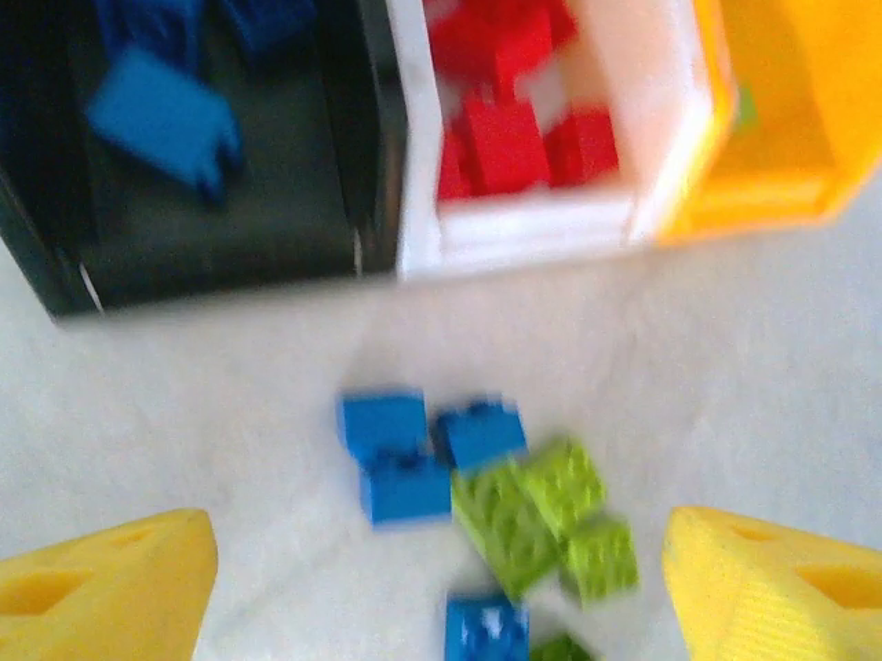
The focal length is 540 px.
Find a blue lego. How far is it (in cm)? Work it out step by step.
Position in the image: (152, 110)
Opposite edges: (149, 163), (197, 82)
Size in pixels = sqrt((197 - 149)^2 + (163 - 82)^2) = 94 px
Actual size: about 3.4 cm
Distance from the camera = focal length * actual size / size in pixels = 540 * 3.4 / 94 = 19.5 cm
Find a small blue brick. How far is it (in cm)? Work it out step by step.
Position in the image: (403, 488)
Opposite edges: (402, 458), (409, 520)
Size in pixels = sqrt((409 - 402)^2 + (520 - 458)^2) = 62 px
Actual size: about 2.4 cm
Distance from the camera = focal length * actual size / size in pixels = 540 * 2.4 / 62 = 20.9 cm
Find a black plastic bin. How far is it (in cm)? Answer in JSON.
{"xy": [115, 203], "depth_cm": 21.2}
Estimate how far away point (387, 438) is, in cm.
20.8
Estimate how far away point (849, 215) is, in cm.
33.0
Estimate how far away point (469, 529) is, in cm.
23.6
